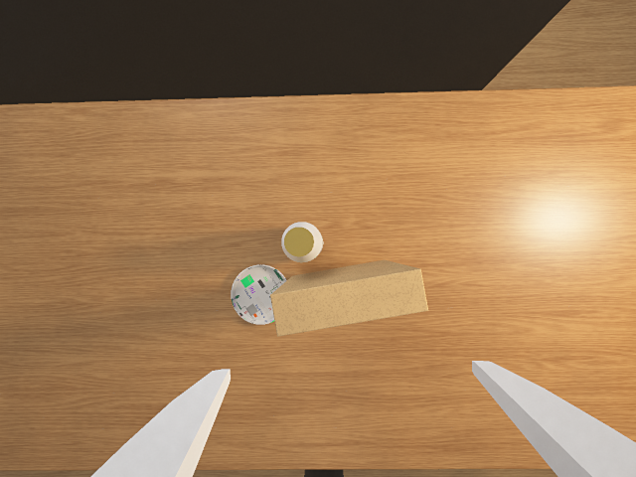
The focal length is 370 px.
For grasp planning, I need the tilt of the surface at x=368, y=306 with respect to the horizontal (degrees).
0 deg

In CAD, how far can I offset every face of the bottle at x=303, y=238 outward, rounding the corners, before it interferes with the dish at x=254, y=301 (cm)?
3 centimeters

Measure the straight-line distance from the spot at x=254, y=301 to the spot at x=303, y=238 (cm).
17 centimeters

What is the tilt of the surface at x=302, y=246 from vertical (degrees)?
90 deg

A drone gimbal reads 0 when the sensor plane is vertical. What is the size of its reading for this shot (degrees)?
88 deg

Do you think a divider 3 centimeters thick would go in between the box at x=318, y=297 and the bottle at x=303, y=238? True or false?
false

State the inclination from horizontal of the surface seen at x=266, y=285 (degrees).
0 deg

